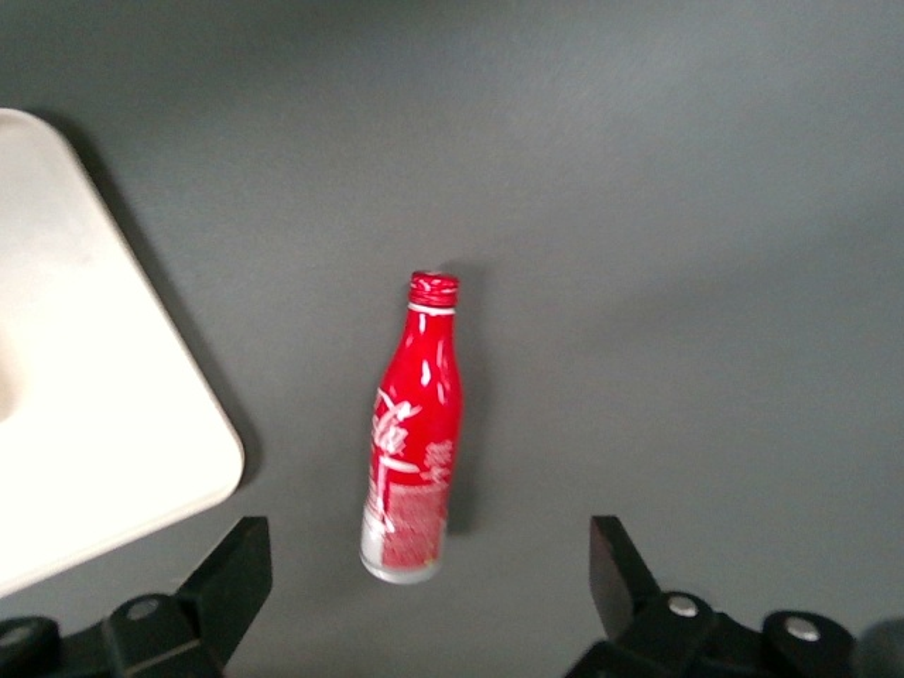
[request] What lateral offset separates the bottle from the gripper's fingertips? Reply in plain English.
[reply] For the fingers to line up with the bottle, the hand should shift 13mm left.
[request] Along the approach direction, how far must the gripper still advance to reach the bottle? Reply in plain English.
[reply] To be level with the bottle, the gripper must still advance 146mm.
